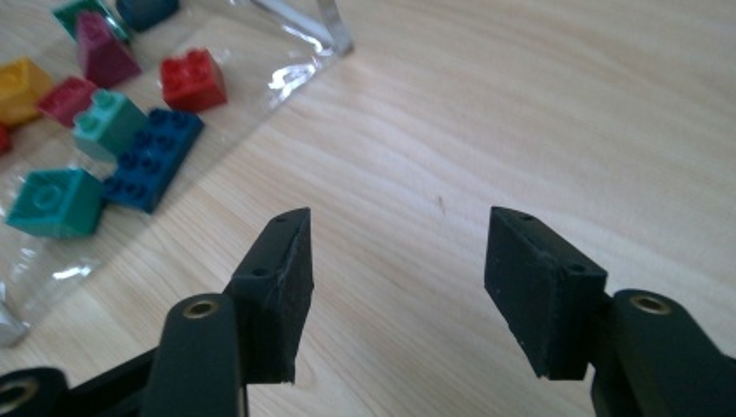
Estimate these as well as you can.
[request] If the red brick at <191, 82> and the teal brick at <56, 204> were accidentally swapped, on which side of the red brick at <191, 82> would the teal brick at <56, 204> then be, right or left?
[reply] right
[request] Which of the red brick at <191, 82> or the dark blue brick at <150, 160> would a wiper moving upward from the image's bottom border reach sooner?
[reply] the dark blue brick
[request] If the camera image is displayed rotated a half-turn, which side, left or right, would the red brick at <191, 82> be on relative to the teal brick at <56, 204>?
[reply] left
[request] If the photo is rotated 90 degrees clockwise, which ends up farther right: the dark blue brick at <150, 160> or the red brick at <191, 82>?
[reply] the red brick
